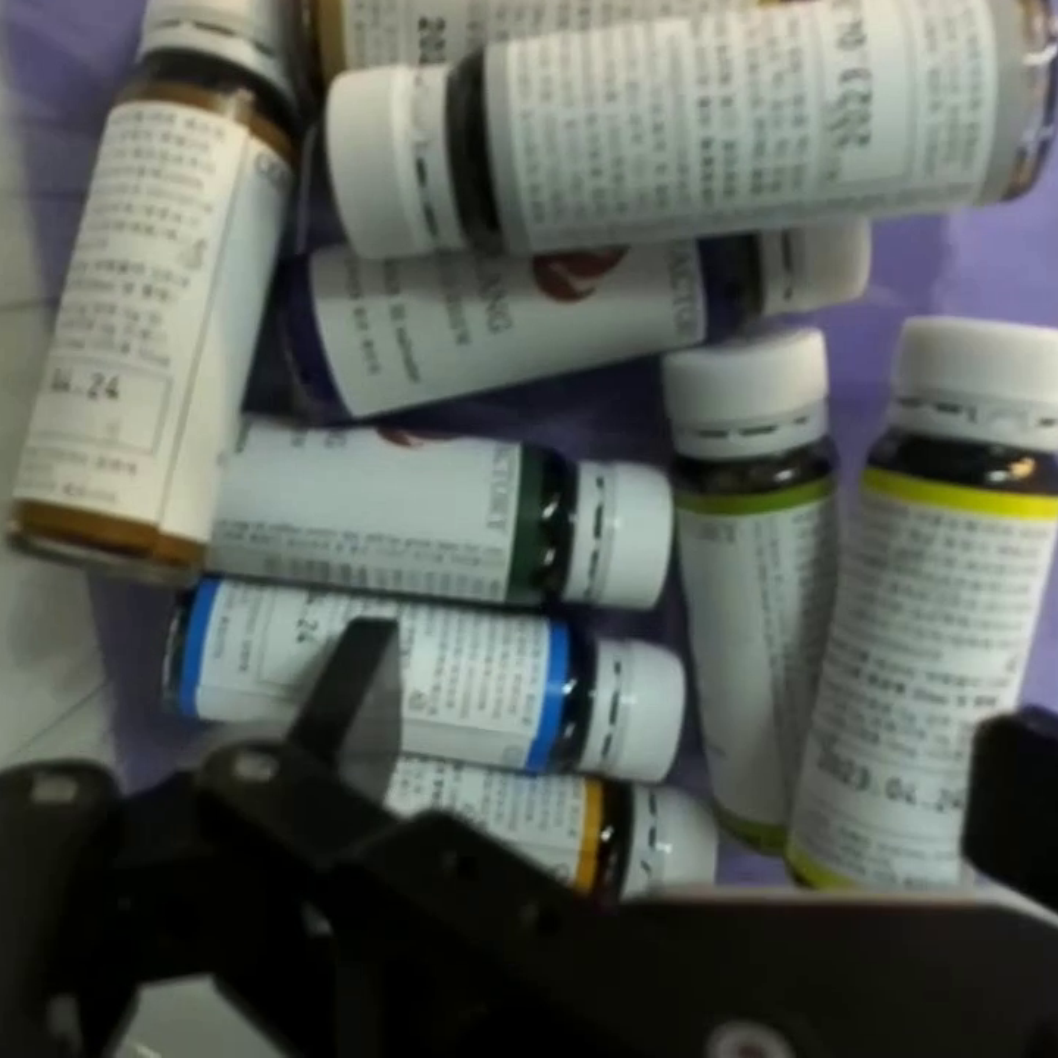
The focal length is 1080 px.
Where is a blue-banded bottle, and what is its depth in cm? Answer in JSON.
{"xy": [472, 675], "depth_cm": 15.3}
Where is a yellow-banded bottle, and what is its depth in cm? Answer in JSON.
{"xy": [920, 632], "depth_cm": 13.6}
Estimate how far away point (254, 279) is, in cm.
13.5
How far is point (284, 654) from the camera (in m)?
0.154
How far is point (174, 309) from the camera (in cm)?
12.5
